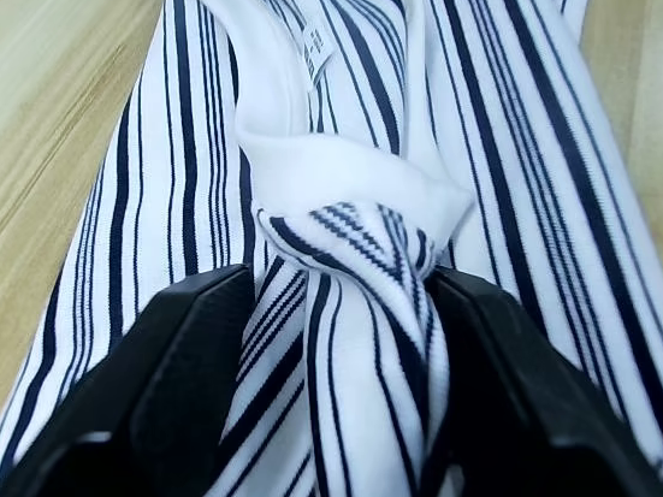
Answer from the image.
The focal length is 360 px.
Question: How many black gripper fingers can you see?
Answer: I can see two black gripper fingers.

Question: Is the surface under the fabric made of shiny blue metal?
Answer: No, the surface under the fabric looks like light brown wood.

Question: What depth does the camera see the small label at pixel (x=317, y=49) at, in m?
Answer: About 0.121 meters

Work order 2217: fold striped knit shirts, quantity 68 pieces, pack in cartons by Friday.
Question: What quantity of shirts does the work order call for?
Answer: 68 pieces

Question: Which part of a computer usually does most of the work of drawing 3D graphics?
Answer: The graphics card, or GPU

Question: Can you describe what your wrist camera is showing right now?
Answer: A white garment with dark stripes is spread over a light wooden surface. Two black gripper fingers are at the bottom of the view, with a bunched-up part of the fabric between them. A plain white band of material and a small white tag can be seen toward the top.

